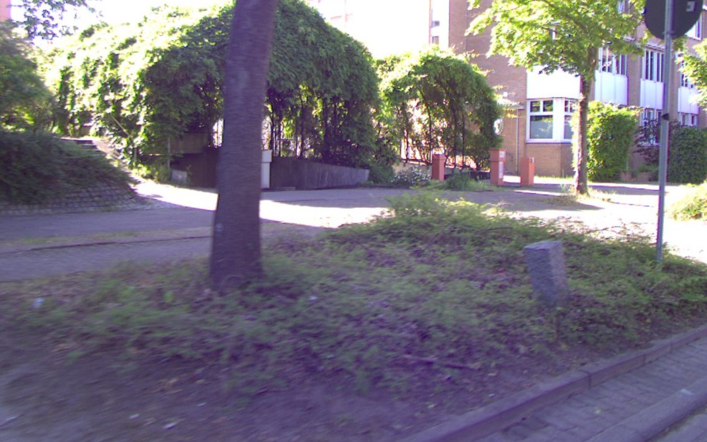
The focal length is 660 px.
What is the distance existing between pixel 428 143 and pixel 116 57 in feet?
54.6

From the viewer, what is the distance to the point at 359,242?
7.10 meters

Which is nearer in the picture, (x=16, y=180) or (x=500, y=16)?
(x=16, y=180)

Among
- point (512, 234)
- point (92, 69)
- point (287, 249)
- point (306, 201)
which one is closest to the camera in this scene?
point (287, 249)

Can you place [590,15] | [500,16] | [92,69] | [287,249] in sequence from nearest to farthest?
[287,249]
[590,15]
[500,16]
[92,69]

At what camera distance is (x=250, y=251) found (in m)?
6.47

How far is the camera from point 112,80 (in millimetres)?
19822

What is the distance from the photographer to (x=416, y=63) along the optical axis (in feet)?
82.6

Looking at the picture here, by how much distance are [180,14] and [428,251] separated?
1560cm

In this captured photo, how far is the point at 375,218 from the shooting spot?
8112 millimetres

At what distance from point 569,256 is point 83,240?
5703 mm

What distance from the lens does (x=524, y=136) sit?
114ft

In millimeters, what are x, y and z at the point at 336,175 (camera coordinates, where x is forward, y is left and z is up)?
(24536, 617, 1643)

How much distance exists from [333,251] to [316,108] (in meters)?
19.8

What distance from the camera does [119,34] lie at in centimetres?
2111

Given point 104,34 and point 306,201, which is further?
point 104,34

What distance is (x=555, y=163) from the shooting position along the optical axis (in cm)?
3384

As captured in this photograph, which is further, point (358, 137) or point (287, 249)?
point (358, 137)

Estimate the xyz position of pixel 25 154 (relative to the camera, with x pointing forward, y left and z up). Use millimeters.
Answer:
(11041, 5747, 1107)

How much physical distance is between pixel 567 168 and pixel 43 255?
30234mm

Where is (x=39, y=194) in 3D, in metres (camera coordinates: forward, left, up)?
(11.09, 5.49, 0.44)

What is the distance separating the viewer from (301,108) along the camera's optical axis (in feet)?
86.0

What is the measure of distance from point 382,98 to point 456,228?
16.4 meters
